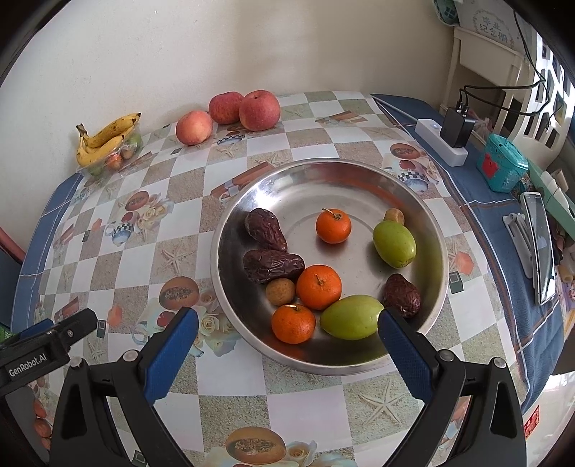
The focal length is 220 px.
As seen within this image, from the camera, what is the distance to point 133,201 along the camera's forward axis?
304 millimetres

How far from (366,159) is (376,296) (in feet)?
0.647

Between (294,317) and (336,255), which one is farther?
(336,255)

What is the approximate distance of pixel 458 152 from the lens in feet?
0.872

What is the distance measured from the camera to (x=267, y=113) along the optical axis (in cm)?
32.4

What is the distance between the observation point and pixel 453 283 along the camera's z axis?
0.621ft

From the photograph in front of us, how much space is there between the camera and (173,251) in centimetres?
24.7

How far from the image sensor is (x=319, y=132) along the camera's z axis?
0.327m

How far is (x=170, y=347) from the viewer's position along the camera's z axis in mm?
72

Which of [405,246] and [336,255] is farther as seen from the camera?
[336,255]

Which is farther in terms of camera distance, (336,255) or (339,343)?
(336,255)

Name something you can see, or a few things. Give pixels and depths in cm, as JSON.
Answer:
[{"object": "metal dish", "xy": [413, 201], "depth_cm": 21.5}]

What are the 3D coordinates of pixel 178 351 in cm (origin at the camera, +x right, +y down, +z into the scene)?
(-4.5, 4.4, 7.8)

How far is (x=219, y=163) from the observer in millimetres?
309

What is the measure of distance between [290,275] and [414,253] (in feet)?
0.390

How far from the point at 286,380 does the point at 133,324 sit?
182 millimetres

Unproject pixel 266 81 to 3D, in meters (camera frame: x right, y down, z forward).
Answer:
(-0.045, -0.383, 0.405)

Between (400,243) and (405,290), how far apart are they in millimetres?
46
